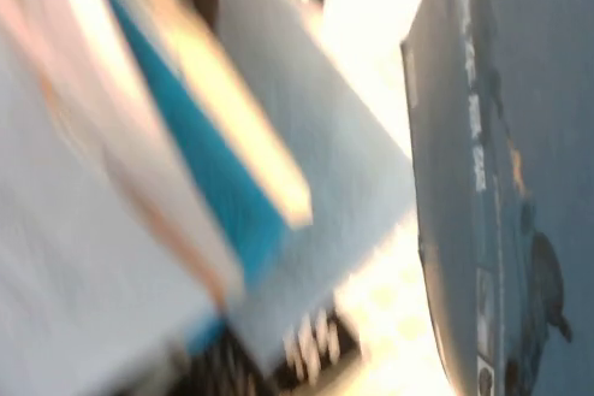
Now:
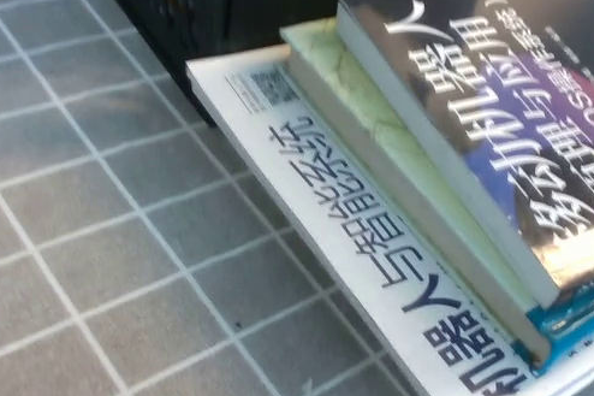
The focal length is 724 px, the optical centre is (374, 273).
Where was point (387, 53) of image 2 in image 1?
out of view
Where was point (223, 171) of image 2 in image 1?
out of view
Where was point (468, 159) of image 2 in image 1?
out of view
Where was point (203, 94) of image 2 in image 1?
out of view
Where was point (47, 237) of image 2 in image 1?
out of view
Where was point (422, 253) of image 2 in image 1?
out of view
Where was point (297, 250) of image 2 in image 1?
out of view
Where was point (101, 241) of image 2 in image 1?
out of view
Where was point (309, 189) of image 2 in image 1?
out of view
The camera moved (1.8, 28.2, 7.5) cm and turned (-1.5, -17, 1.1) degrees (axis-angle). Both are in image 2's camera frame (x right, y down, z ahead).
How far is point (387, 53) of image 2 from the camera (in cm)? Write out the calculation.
Same point in image 1: out of view, so can't triangulate
Depth ≈ 33.6 cm
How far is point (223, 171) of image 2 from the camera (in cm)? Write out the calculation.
Same point in image 1: out of view, so can't triangulate
Depth ≈ 38.3 cm
